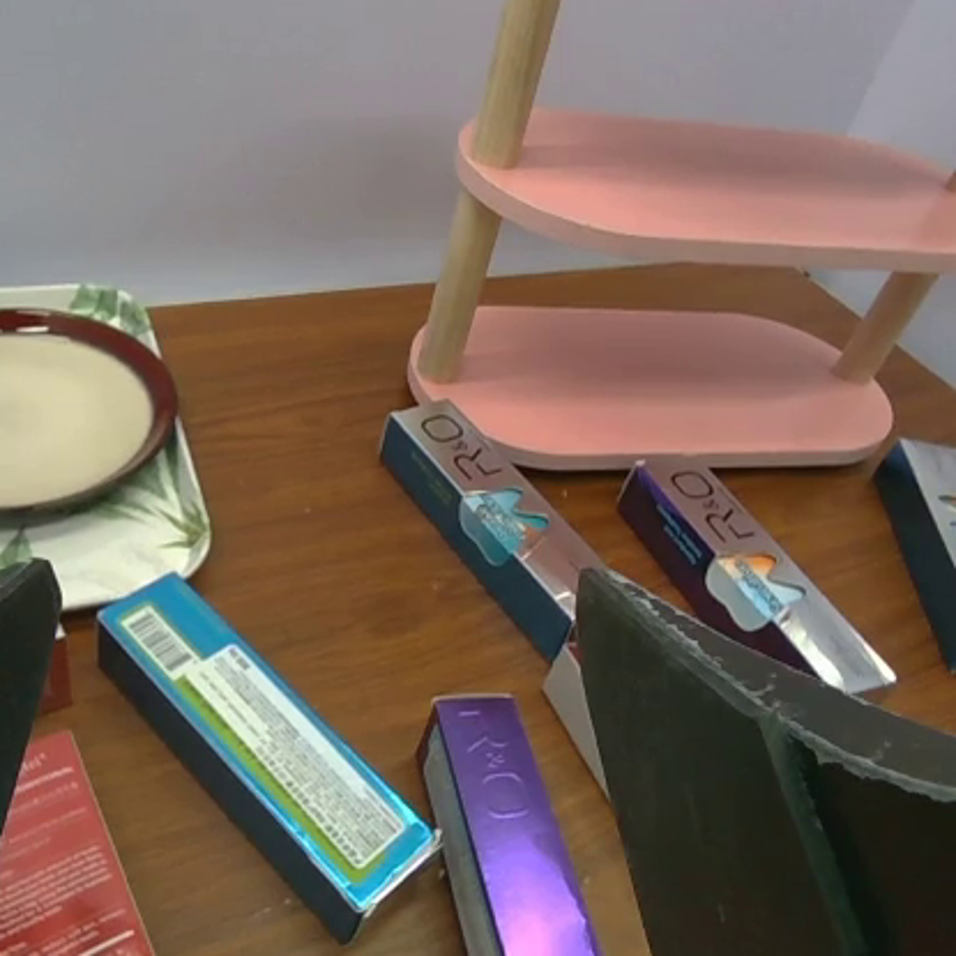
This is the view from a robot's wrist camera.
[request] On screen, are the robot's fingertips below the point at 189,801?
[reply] No.
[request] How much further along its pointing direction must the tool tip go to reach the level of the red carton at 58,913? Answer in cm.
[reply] 1.0 cm forward.
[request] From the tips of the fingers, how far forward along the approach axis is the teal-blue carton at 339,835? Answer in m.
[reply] About 0.045 m along the axis.
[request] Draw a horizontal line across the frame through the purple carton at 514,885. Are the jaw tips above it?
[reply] Yes.
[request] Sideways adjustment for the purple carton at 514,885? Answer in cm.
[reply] 7.0 cm to the right.
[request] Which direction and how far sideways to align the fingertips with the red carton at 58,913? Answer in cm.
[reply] Close to 10.6 cm to the left.
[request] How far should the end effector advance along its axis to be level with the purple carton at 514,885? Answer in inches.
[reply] 1.0 in or so.
